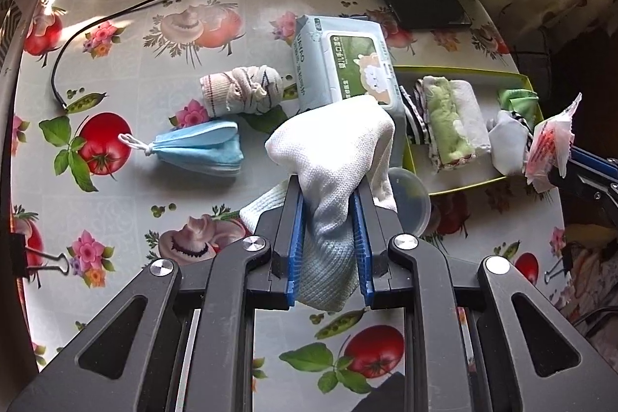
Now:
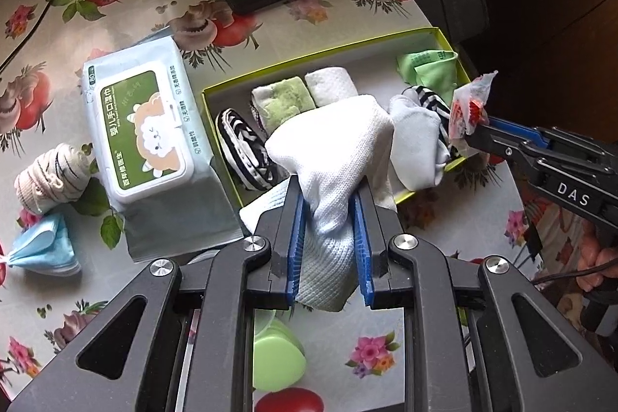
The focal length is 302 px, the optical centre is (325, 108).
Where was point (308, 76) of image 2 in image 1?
[451, 82]
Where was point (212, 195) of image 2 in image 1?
[398, 131]
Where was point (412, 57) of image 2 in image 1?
[509, 92]
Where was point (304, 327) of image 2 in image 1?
hidden
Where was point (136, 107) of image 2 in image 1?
[360, 56]
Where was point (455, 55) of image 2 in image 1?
[537, 96]
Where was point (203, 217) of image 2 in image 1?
hidden
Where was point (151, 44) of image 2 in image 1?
[363, 22]
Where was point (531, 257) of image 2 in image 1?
[564, 271]
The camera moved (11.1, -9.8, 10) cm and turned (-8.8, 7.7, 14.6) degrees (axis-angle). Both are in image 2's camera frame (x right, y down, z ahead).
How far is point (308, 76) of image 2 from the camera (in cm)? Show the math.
In image 1: (451, 82)
Lens distortion: too large to triangulate
Depth ≈ 28.0 cm
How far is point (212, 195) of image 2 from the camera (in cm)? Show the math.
In image 1: (398, 131)
Lens distortion: too large to triangulate
Depth ≈ 19.7 cm
